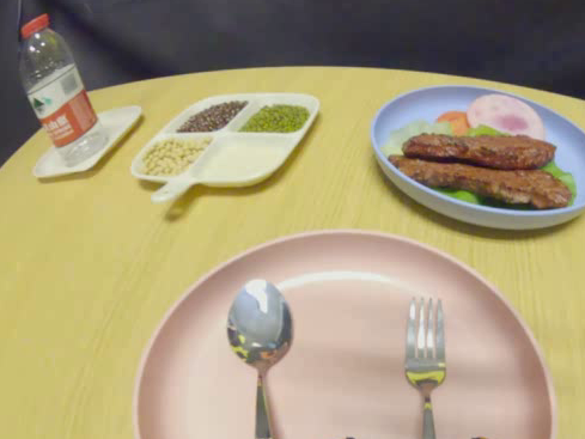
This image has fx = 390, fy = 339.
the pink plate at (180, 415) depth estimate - 16.9 cm
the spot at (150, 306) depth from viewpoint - 23.9 cm
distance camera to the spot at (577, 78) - 46.5 cm
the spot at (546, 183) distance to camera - 22.5 cm
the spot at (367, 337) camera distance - 18.9 cm
